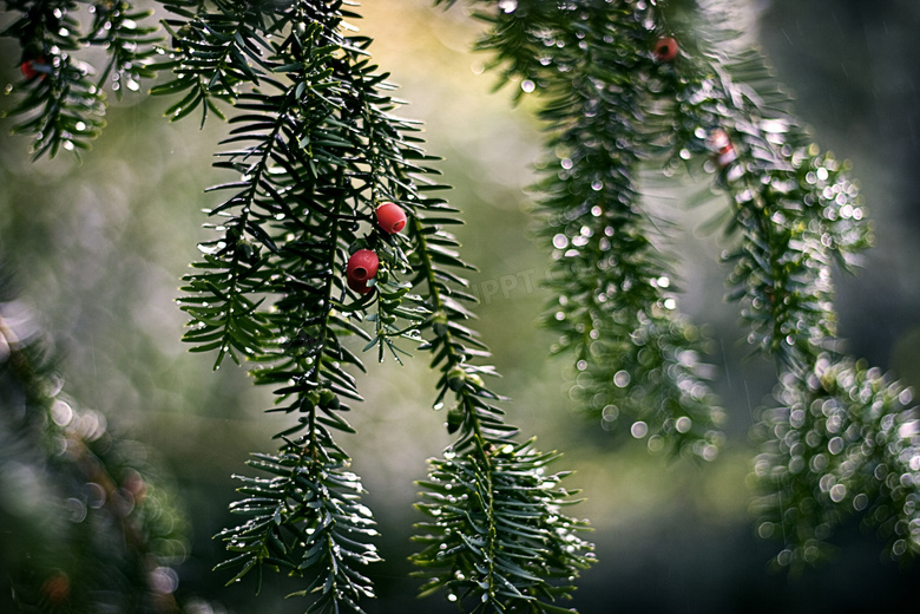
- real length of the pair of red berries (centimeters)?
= 2.7
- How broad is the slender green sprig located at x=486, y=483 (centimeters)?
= 4.8
